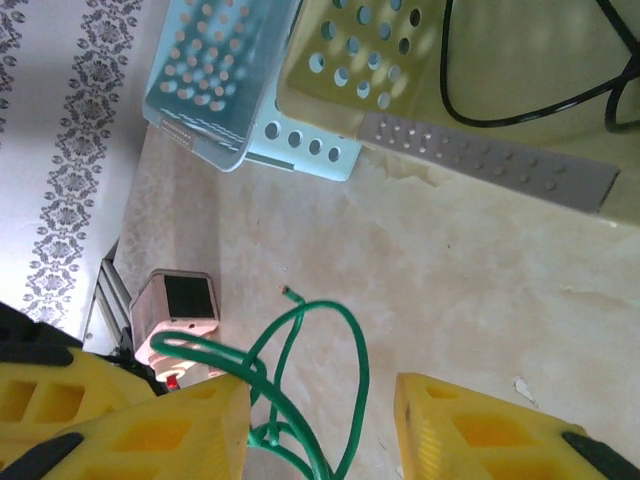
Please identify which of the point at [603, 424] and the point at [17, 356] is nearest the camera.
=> the point at [17, 356]
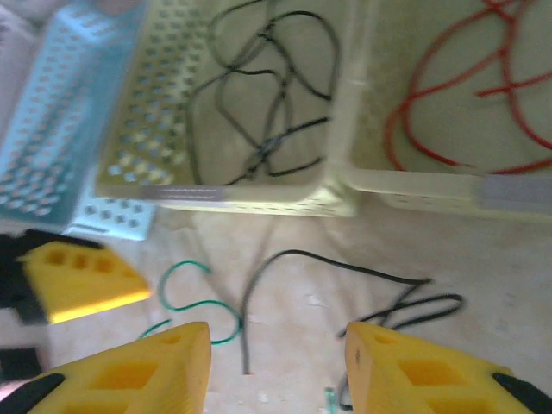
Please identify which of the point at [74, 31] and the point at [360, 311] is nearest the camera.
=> the point at [360, 311]
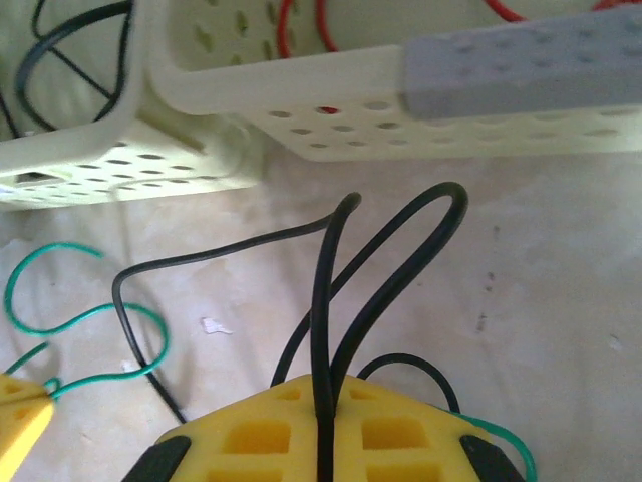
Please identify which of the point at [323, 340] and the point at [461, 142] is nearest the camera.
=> the point at [323, 340]
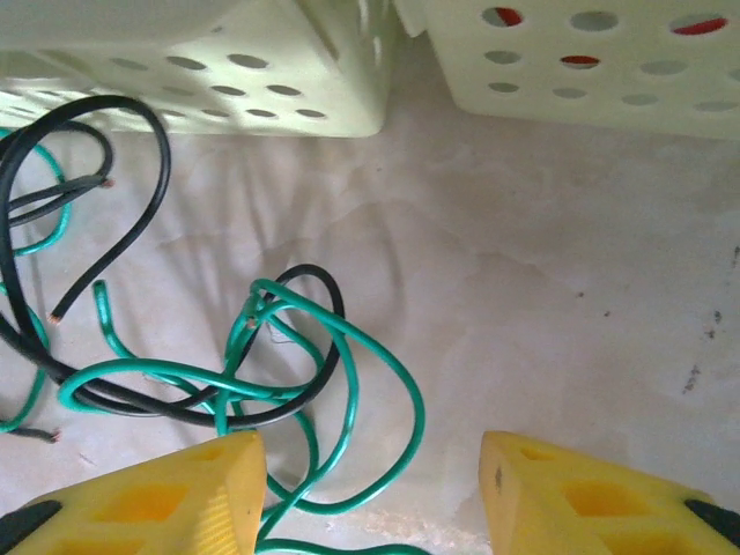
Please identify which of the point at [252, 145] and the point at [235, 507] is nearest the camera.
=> the point at [235, 507]
